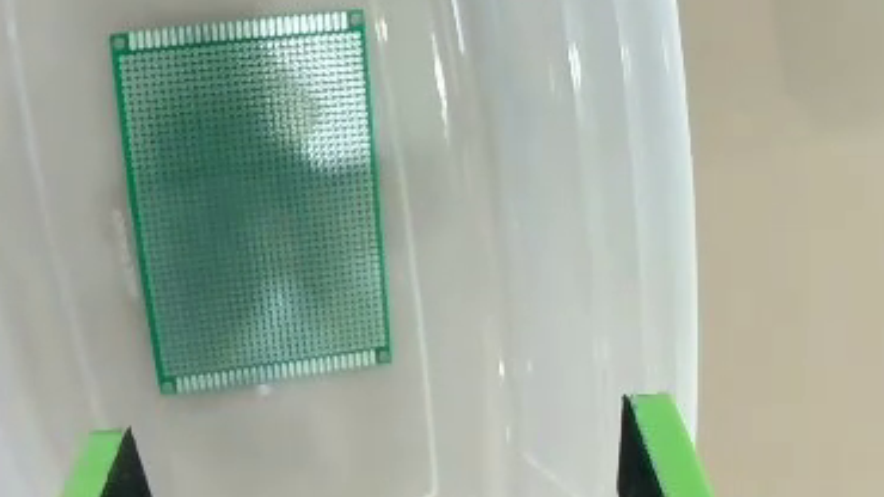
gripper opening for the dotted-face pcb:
8.3 cm
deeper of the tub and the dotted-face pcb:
the dotted-face pcb
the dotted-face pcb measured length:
12.1 cm
